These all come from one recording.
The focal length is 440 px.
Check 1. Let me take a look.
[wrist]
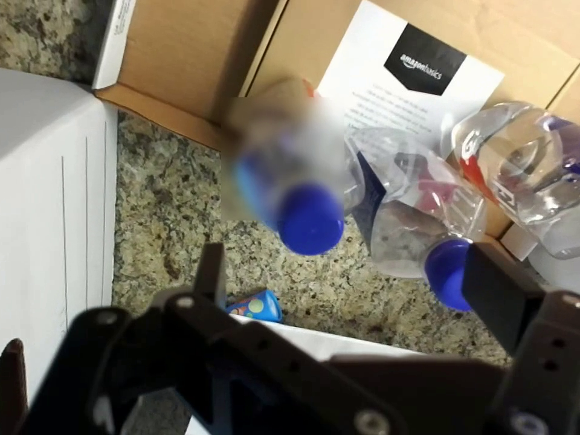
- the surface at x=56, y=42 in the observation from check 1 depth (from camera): 35 centimeters
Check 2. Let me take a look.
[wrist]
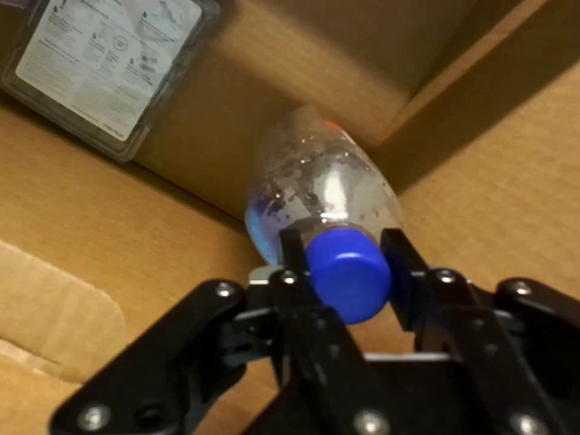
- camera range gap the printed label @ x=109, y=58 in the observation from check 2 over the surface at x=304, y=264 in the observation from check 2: 14 centimeters
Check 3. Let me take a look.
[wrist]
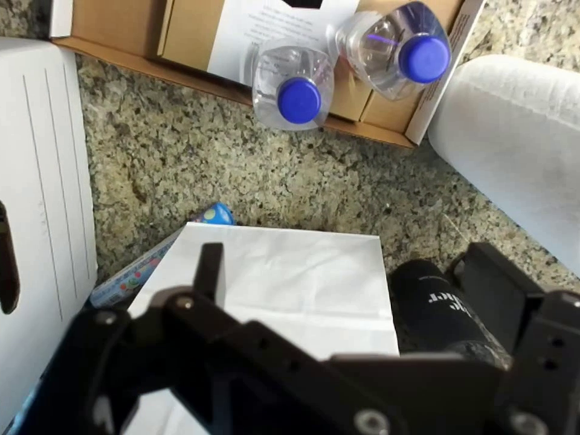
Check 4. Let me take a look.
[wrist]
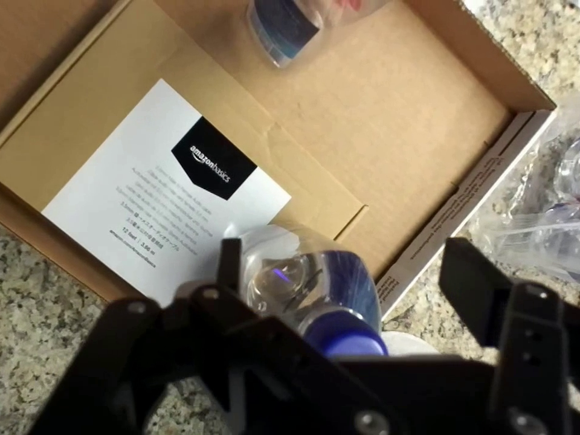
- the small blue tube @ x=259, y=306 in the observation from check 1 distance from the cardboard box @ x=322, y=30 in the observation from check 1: 26 centimeters
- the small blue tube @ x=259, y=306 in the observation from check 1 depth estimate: 44 centimeters
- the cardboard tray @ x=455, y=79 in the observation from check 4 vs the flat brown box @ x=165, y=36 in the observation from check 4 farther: the cardboard tray
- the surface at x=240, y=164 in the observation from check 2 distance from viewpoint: 33 centimeters
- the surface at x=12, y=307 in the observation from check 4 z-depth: 33 centimeters
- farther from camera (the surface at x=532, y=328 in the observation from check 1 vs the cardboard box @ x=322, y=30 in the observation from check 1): the cardboard box @ x=322, y=30 in the observation from check 1
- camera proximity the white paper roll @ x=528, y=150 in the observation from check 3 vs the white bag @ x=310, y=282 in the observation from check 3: the white paper roll
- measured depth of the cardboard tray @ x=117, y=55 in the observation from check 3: 45 centimeters
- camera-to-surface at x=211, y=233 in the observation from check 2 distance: 30 centimeters
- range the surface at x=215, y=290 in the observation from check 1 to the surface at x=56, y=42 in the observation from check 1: 32 centimeters
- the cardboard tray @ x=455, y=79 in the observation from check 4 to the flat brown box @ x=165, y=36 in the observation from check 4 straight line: 24 centimeters
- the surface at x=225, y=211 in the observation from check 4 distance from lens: 33 centimeters
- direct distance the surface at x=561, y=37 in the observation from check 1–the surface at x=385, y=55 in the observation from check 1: 15 centimeters
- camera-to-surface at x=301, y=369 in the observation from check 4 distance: 8 centimeters
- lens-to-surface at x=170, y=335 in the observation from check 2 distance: 10 centimeters
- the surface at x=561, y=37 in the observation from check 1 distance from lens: 37 centimeters
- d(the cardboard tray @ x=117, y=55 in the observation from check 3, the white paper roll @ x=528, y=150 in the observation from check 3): 39 centimeters
